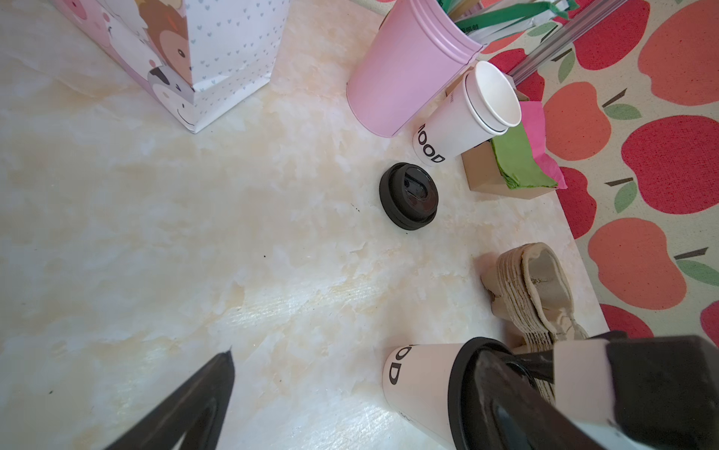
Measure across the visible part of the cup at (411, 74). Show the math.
Physical size ≈ 9.6 cm
Endpoints: (374, 37), (434, 97)
Apparent size = √((434 − 374)² + (97 − 37)²) = 85 px
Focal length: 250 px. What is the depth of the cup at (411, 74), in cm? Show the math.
Depth = focal length × physical size ÷ apparent size = 250 × 9.6 ÷ 85 = 28.2 cm
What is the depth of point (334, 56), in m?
0.376
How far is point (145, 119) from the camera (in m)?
0.229
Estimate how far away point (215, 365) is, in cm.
8.4
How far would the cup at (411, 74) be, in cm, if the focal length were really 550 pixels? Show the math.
Depth = focal length × physical size ÷ apparent size = 550 × 9.6 ÷ 85 = 62.1 cm
